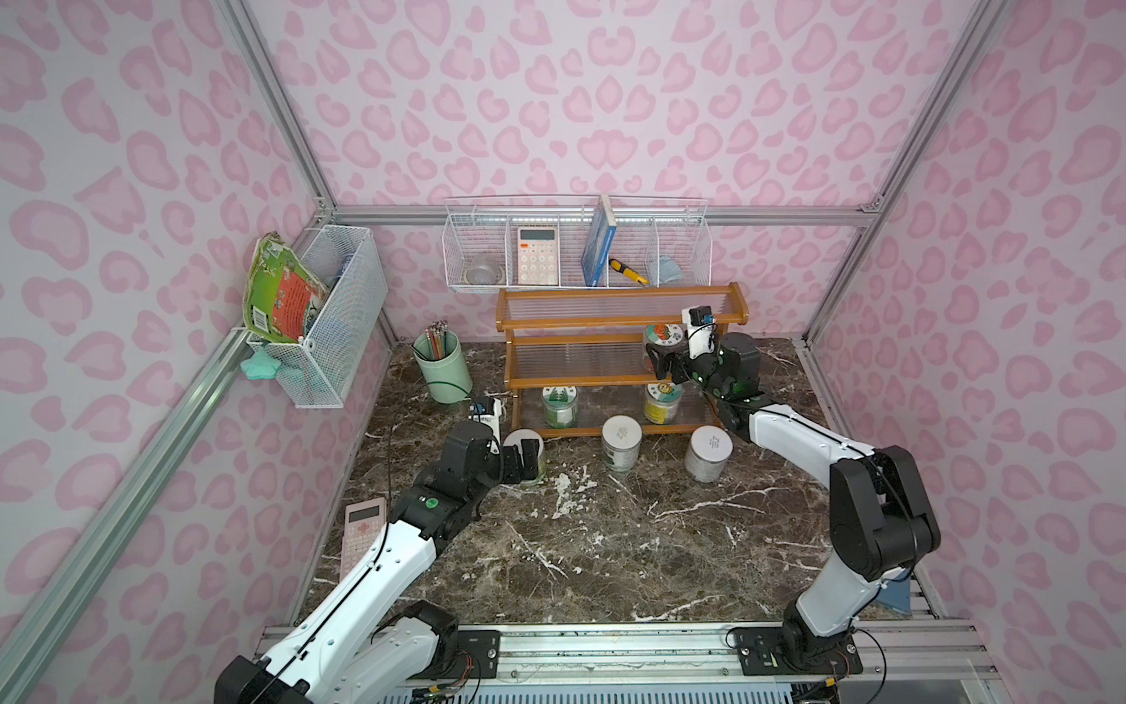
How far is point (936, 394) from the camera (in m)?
0.856
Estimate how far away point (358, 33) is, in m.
0.743
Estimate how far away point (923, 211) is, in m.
0.871
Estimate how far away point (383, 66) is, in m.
0.782
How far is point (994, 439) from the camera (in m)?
0.749
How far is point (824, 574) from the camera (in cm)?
59.0
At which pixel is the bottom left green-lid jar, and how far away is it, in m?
(559, 402), 0.973 m
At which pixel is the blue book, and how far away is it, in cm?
(596, 248), 90.5 cm
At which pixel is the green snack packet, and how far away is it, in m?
(282, 293), 0.752 m
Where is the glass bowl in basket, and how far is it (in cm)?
(478, 274), 98.0 cm
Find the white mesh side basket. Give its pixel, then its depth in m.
(316, 370), 0.740 m
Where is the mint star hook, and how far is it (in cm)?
(261, 366), 63.7 cm
